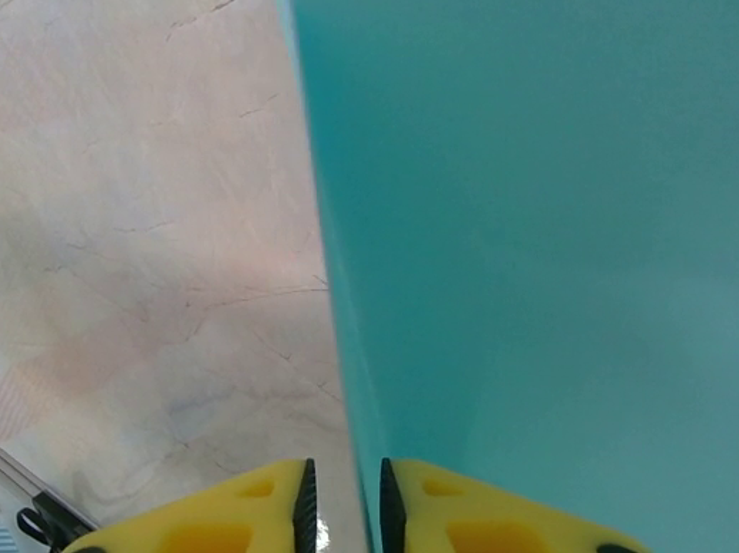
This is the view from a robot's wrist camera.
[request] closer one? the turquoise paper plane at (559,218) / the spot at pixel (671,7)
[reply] the spot at pixel (671,7)
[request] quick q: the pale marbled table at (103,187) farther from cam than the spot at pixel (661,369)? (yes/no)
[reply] yes
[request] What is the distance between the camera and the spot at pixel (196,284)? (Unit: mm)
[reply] 199 mm
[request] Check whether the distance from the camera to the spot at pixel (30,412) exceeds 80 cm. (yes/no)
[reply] no
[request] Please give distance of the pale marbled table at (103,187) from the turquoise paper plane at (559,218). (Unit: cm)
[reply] 17.1 cm
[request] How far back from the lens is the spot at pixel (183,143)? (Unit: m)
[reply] 0.171 m
